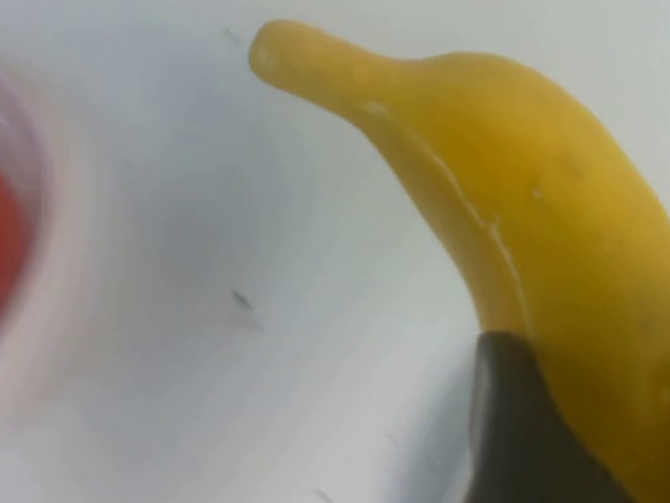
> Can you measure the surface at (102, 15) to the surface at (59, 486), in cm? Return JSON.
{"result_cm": 18.4}
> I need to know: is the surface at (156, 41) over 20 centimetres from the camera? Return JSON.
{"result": true}
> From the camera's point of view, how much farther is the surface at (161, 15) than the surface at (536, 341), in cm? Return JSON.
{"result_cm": 18.4}
